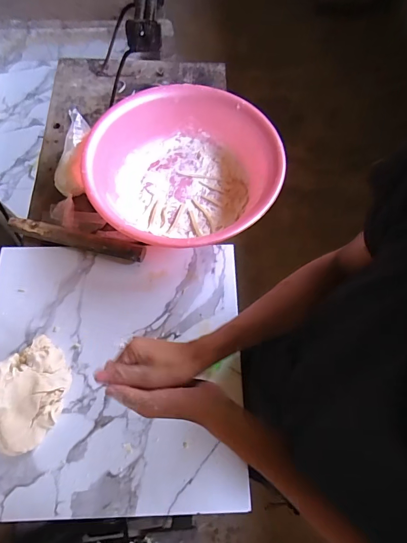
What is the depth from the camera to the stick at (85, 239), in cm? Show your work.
Edges: (8, 223), (144, 255)
Physical span across the line of sight ≈ 29.7 cm
Span in pixels = sqrt((144 - 8)^2 + (255 - 223)^2) = 140 px
Focal length ≈ 370 px
Depth = focal length * physical span / span in pixels = 370 * 29.7 / 140 = 78.5 cm
